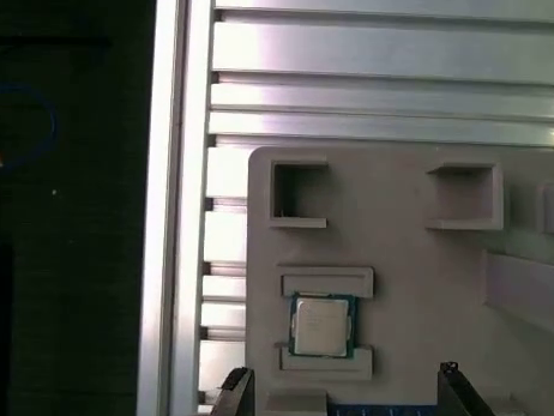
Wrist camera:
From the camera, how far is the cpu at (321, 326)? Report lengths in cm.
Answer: 27.3 centimeters
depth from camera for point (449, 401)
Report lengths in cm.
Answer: 12.6 centimeters
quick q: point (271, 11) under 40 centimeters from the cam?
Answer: yes
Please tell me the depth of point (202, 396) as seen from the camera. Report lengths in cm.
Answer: 30.1 centimeters
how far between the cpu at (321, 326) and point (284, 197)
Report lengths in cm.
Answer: 7.8 centimeters
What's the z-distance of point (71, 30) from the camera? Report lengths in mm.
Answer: 1202 millimeters
